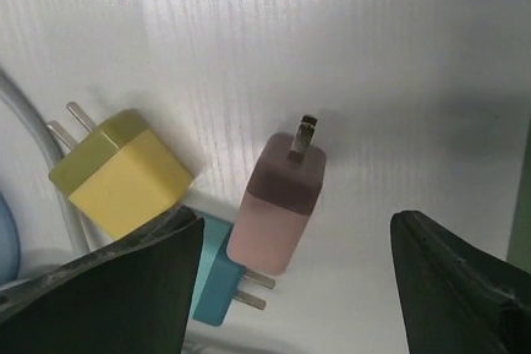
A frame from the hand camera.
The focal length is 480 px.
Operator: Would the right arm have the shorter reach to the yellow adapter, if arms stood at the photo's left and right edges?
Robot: No
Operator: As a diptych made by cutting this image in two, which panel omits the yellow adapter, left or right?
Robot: Right
